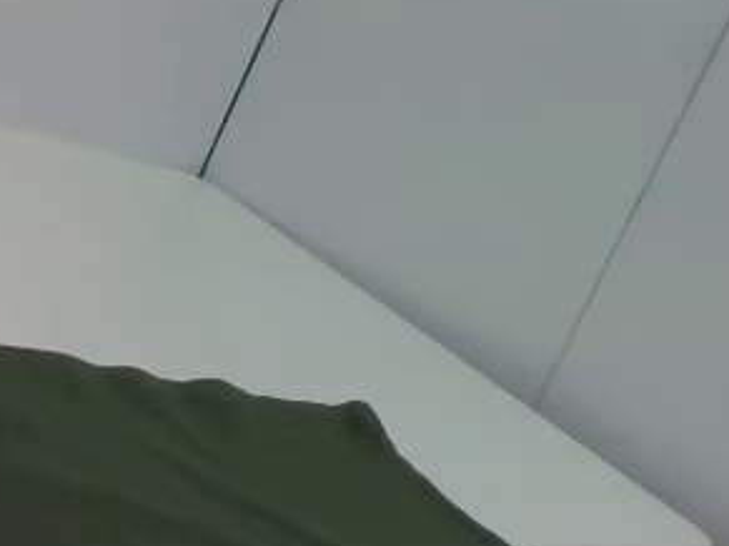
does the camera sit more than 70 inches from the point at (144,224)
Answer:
No
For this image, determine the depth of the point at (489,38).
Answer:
115.5 centimetres
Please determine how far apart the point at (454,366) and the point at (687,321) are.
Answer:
16.7 centimetres
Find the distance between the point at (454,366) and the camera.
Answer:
108.8 centimetres
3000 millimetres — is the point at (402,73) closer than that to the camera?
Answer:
Yes
